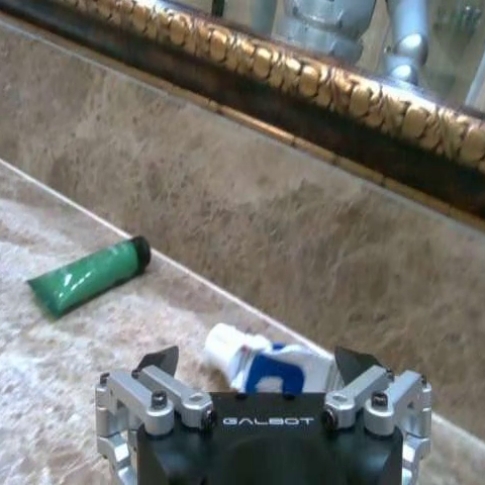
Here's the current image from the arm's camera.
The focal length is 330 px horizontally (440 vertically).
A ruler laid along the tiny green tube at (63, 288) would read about 9.7cm.
